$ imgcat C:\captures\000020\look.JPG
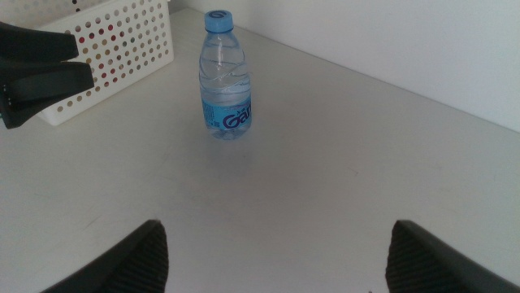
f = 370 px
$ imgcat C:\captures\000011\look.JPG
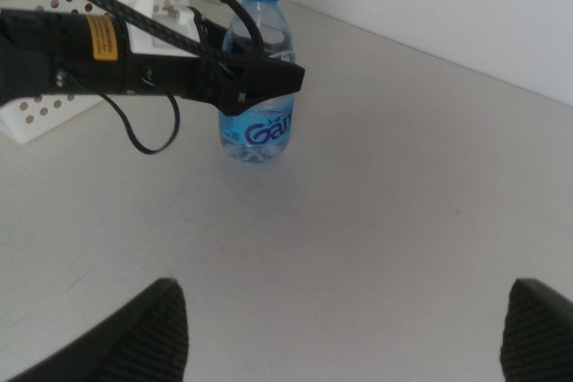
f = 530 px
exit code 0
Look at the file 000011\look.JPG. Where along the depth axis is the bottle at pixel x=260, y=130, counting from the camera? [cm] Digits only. 46.9
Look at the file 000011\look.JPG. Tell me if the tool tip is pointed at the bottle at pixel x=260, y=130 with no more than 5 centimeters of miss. No
